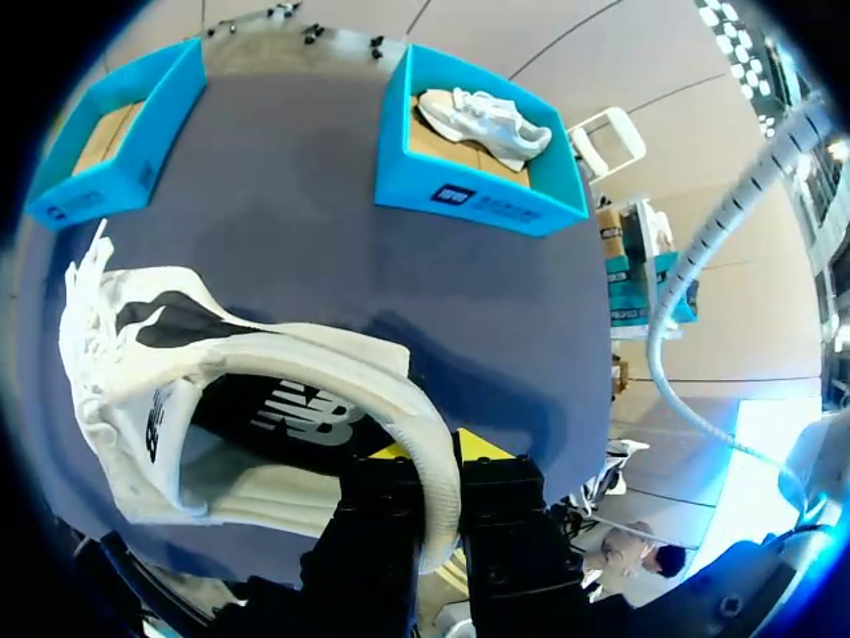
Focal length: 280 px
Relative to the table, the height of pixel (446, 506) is 331 mm.
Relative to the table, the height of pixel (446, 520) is 332 mm.
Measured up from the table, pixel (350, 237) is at 0 mm.
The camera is 398 mm above the table.
